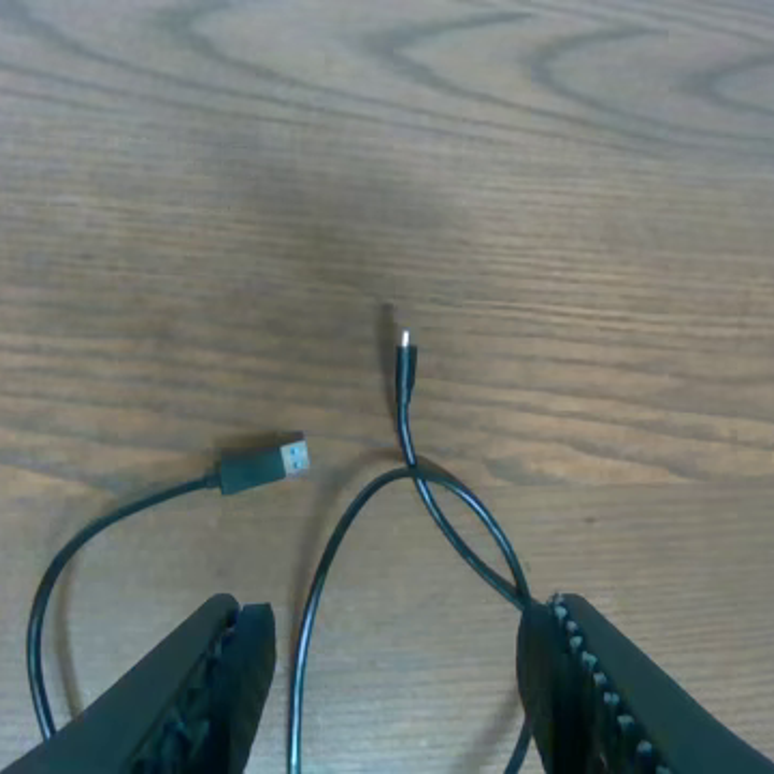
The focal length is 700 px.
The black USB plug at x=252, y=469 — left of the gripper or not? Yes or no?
Yes
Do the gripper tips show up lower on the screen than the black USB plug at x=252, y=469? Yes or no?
Yes
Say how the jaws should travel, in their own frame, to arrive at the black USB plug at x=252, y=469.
62 mm to the left, 90 mm down and 180 mm forward
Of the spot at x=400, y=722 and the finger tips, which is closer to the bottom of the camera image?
The spot at x=400, y=722
